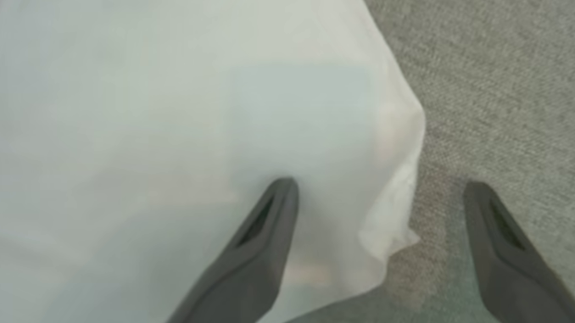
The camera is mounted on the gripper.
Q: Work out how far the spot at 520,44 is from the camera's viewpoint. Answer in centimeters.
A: The depth is 10 centimeters.
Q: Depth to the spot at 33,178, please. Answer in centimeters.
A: 12 centimeters, roughly.
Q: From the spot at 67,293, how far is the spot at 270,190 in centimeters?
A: Looks like 6 centimeters.
